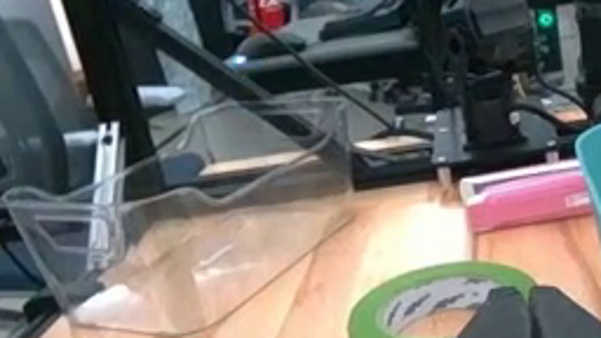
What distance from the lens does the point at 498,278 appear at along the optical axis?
471mm

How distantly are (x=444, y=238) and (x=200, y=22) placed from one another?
422.0cm

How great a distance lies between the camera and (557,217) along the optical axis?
60.3 centimetres

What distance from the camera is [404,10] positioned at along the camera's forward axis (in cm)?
132.7

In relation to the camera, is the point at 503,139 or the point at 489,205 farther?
the point at 503,139

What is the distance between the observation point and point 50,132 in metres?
2.286

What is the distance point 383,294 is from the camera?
488mm

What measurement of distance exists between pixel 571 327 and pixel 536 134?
688 mm

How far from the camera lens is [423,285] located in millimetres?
491

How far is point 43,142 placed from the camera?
2264mm

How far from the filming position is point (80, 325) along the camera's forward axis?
0.619 meters

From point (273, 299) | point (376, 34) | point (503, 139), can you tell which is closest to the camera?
point (273, 299)

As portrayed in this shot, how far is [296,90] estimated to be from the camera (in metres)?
1.292

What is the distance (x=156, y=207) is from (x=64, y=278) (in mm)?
119

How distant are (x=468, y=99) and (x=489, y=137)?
0.044m

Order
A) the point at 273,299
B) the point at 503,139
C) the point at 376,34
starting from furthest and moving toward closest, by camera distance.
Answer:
the point at 376,34 > the point at 503,139 > the point at 273,299

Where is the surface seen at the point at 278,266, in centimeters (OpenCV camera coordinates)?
(-1.4, 7.8, 62.0)

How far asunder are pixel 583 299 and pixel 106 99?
0.516 metres

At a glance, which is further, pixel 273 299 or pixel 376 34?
pixel 376 34

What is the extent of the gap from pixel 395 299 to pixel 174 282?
15.7 cm

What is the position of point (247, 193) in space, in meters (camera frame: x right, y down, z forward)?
(-0.036, 0.019, 0.594)

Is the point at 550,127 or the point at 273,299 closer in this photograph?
the point at 273,299

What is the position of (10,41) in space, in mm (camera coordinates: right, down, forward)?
(-762, -345, 2275)
